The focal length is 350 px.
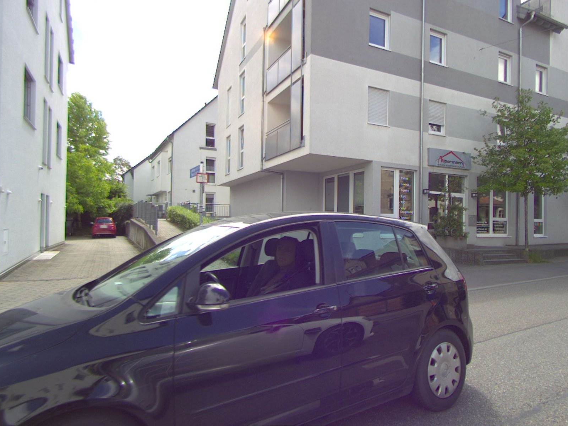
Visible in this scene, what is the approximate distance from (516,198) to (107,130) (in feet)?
123

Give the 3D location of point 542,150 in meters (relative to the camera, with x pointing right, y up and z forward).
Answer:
(9.35, 2.17, 12.70)

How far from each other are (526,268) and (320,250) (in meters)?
11.4

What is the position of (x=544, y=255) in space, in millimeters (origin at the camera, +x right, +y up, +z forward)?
(11001, -1717, 14780)

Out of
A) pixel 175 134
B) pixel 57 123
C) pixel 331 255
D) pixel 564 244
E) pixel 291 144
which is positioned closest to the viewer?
pixel 331 255

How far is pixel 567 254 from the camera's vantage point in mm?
15295

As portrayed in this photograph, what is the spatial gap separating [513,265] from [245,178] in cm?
1401

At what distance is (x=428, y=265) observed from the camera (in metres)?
3.03

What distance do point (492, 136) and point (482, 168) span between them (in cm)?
181

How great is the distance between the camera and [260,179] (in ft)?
61.6

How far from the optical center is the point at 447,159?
14.9 meters

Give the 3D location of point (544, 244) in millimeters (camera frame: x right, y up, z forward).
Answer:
(12074, -1416, 16240)

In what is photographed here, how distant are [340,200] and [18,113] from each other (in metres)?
13.1

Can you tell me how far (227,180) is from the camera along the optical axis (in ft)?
71.6

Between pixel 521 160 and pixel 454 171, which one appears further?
pixel 454 171

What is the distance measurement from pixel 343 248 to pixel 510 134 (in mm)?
14058

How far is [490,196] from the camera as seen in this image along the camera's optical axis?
54.2 feet

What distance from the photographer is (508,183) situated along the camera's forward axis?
548 inches

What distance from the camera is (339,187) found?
17.4m

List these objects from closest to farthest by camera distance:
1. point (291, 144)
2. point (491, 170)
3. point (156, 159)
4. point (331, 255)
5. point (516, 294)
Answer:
point (331, 255), point (516, 294), point (291, 144), point (491, 170), point (156, 159)

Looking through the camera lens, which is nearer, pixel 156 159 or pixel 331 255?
pixel 331 255

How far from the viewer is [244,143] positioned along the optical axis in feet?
60.1
